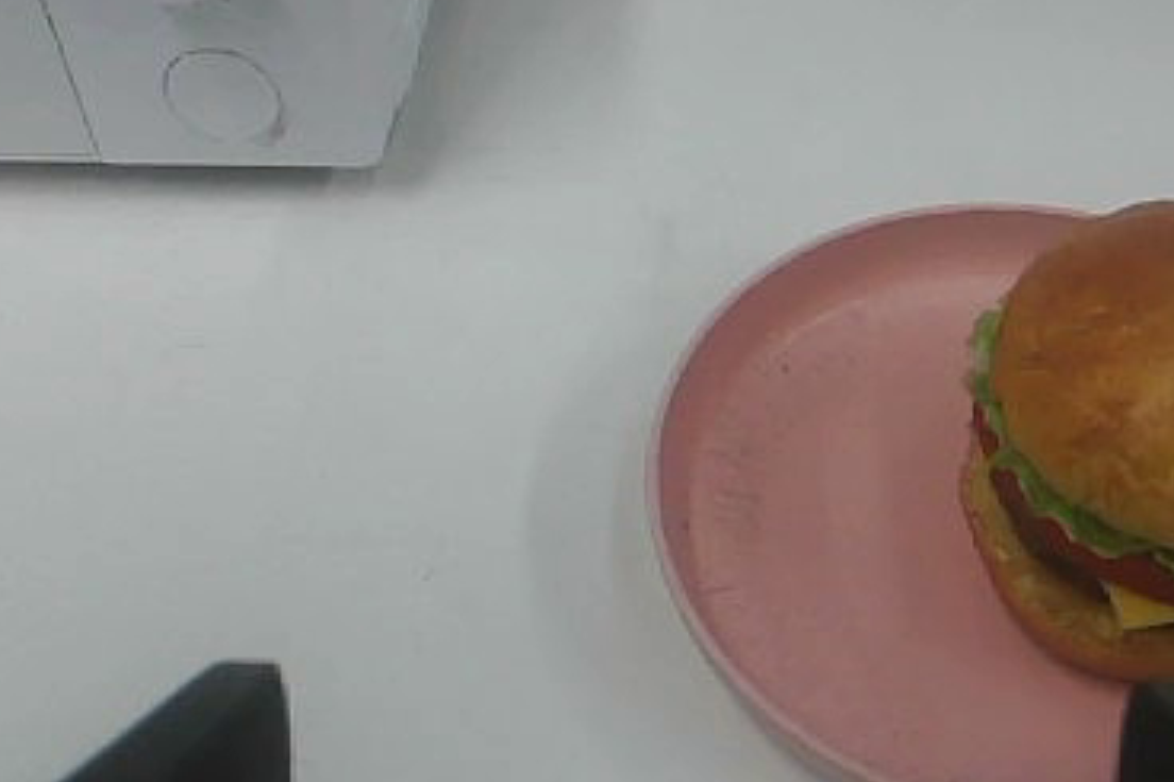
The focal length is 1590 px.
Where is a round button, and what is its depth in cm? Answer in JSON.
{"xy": [221, 94], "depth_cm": 50.2}
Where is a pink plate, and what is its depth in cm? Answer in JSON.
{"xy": [824, 572], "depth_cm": 42.2}
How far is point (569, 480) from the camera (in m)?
0.45
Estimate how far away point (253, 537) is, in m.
0.44
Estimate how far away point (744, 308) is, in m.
0.46
